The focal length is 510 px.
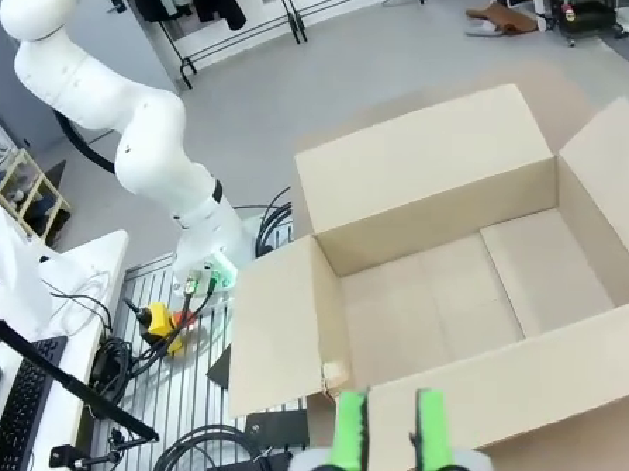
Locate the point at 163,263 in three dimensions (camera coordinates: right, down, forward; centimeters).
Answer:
(-36.8, 6.4, 119.2)

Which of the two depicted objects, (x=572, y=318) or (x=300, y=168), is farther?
(x=300, y=168)

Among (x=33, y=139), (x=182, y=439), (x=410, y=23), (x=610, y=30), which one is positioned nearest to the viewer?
(x=182, y=439)

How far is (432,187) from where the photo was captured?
65.7 centimetres

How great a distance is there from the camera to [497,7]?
3.039 m

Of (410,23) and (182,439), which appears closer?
(182,439)

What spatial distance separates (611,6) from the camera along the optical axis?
2.506 meters

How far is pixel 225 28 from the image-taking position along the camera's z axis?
3976mm

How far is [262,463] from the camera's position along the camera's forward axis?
2.327ft

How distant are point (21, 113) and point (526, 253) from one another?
16.792 ft

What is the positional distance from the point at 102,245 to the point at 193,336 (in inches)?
17.58

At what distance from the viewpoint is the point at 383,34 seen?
3.453 meters

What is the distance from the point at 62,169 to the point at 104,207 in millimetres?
1330

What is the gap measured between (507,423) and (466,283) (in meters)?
0.306

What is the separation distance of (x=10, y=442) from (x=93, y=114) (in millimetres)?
673

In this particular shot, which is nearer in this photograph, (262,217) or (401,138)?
(401,138)

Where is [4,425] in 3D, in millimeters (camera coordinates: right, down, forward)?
(-679, 386, 888)

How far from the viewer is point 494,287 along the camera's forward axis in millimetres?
628

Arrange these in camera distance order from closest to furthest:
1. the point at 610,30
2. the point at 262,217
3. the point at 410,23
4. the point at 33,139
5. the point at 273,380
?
the point at 273,380 < the point at 262,217 < the point at 610,30 < the point at 410,23 < the point at 33,139

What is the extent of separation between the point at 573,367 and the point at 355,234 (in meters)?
0.361

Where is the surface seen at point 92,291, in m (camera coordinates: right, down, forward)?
(-0.535, 0.125, 1.125)

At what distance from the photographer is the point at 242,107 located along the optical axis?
335.1cm

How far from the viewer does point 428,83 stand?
274.4 cm
